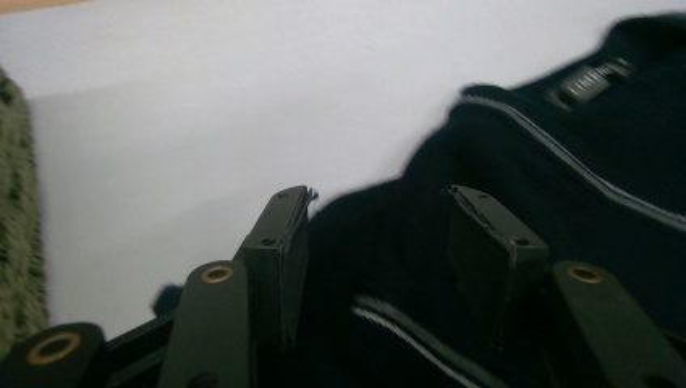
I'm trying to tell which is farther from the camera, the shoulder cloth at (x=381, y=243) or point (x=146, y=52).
Point (x=146, y=52).
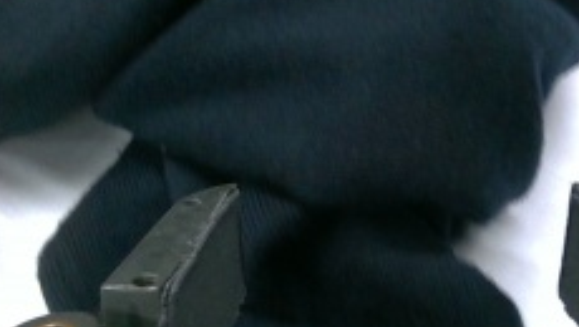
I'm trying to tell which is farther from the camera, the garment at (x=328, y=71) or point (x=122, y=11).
Point (x=122, y=11).
